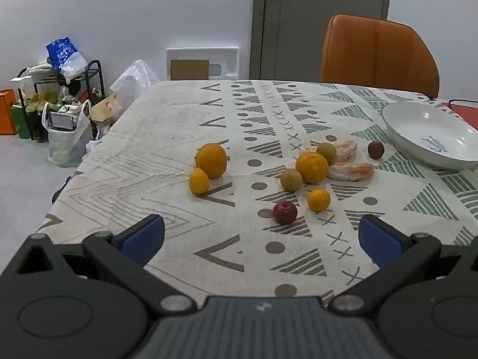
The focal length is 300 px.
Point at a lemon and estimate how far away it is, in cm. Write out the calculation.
Location: (198, 179)
Endpoints: (199, 168), (199, 194)
Apparent size = 194 - 168 = 26 px
Actual size: about 2.9 cm
Depth = focal length * actual size / apparent size = 300 * 2.9 / 26 = 33.5 cm
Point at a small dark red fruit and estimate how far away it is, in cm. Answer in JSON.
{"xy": [376, 149], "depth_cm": 40.4}
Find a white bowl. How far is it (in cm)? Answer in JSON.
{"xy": [427, 133], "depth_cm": 48.7}
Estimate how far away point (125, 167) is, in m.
0.349
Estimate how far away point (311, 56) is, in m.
1.841
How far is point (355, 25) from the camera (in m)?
0.884
